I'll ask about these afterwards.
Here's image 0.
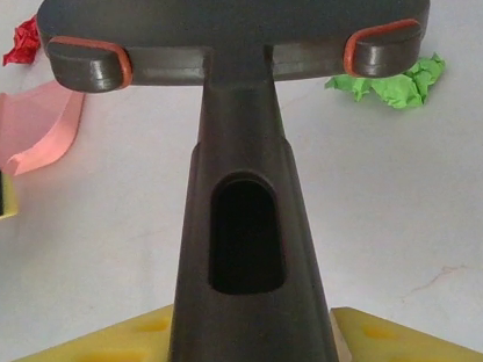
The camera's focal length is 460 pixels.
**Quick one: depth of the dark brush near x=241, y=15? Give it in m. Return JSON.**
{"value_m": 0.145}

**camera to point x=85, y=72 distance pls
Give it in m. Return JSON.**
{"value_m": 0.140}

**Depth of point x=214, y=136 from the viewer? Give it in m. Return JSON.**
{"value_m": 0.096}

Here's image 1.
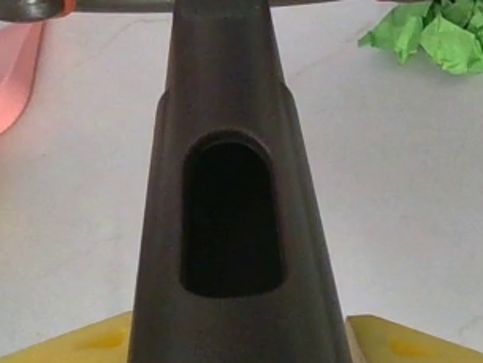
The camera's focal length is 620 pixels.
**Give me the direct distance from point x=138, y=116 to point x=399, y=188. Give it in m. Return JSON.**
{"value_m": 0.185}

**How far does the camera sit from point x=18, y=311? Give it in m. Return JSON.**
{"value_m": 0.388}

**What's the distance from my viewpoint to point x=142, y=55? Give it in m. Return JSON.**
{"value_m": 0.427}

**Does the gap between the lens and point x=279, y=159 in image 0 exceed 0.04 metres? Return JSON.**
{"value": true}

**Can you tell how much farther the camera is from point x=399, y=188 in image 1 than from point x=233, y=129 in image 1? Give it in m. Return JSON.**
{"value_m": 0.213}

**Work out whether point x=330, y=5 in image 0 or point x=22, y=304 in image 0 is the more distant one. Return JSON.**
{"value": "point x=22, y=304 in image 0"}

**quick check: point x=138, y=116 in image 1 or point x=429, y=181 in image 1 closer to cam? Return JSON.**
{"value": "point x=429, y=181 in image 1"}

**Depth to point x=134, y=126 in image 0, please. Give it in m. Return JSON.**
{"value_m": 0.427}

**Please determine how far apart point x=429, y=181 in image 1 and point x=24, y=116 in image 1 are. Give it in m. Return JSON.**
{"value_m": 0.310}

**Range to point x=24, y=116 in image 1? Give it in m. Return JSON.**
{"value_m": 0.467}

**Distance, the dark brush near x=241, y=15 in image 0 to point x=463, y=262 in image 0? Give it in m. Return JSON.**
{"value_m": 0.184}

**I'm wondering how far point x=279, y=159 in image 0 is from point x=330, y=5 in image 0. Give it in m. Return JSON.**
{"value_m": 0.081}

